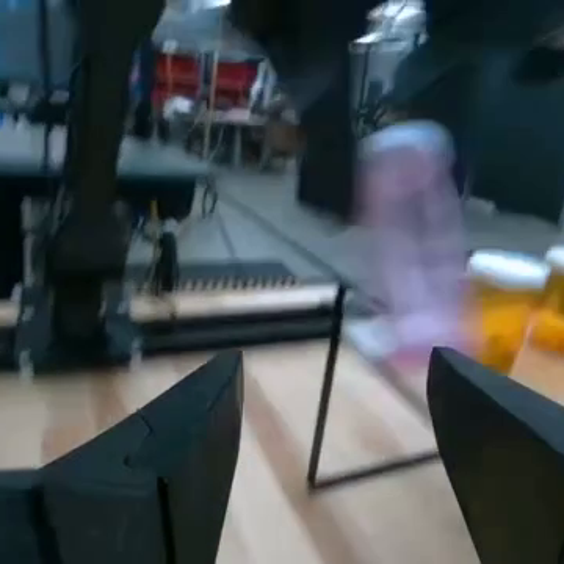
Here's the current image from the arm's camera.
you're the gripper. is the shelf stand orange bottles at pixel 505,320 less than 10 cm from your fingertips? Write 1 for yes and 0 for no.
0
